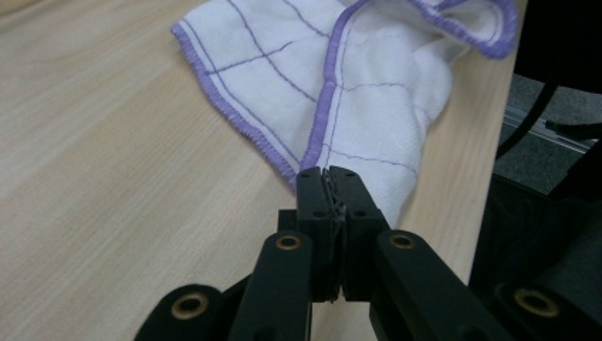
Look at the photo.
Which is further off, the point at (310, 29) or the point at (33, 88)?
the point at (310, 29)
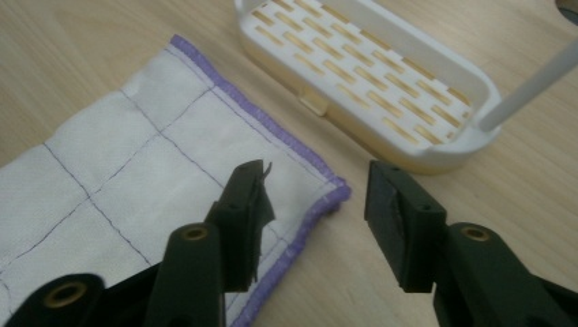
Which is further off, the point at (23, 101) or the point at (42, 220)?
the point at (23, 101)
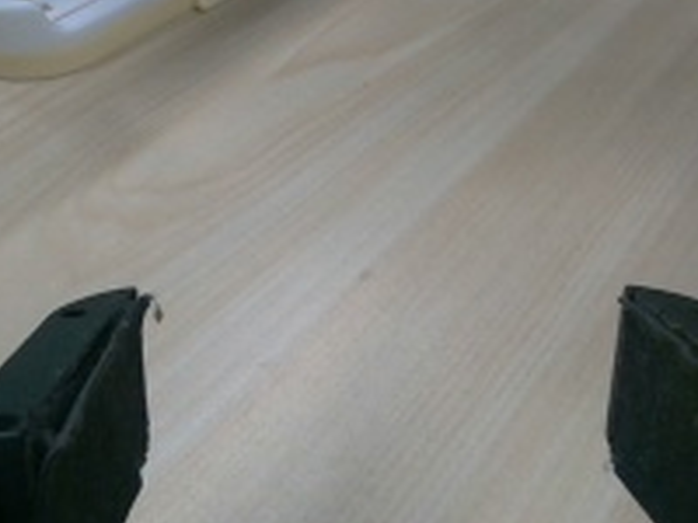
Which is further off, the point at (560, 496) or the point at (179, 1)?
the point at (179, 1)
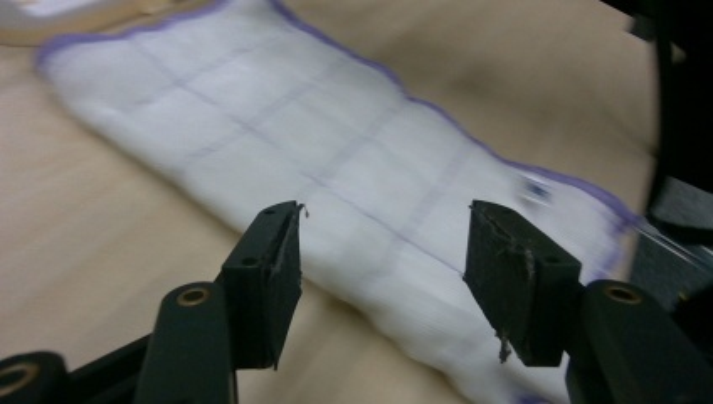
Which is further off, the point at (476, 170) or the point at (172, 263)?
the point at (476, 170)
